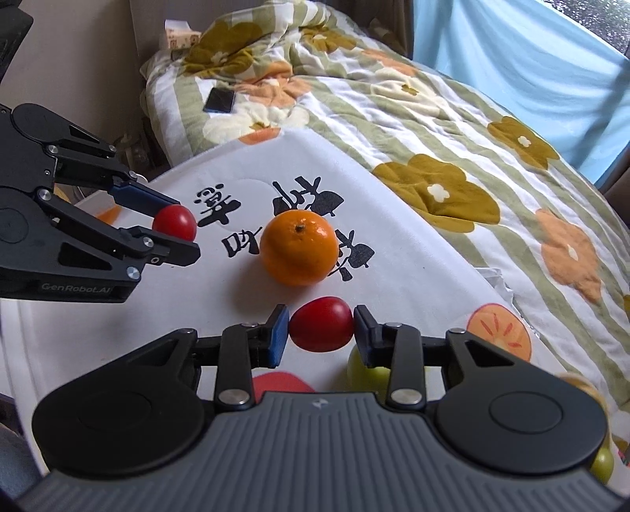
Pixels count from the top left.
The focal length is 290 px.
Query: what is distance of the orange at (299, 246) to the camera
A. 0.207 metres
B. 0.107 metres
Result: A
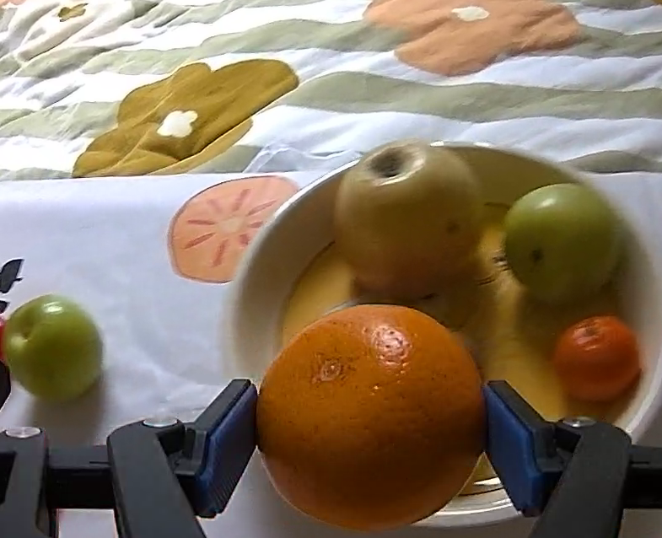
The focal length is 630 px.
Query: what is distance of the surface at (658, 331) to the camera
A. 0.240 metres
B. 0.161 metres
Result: A
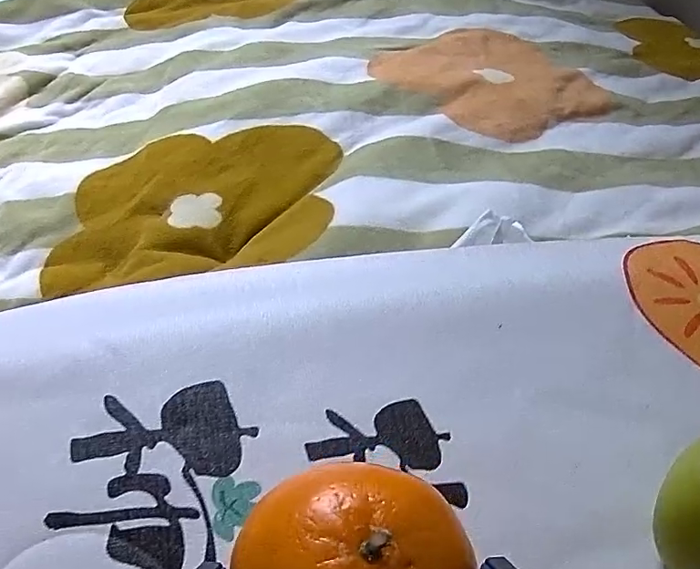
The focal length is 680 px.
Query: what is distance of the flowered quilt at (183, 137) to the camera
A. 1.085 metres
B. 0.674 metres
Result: B
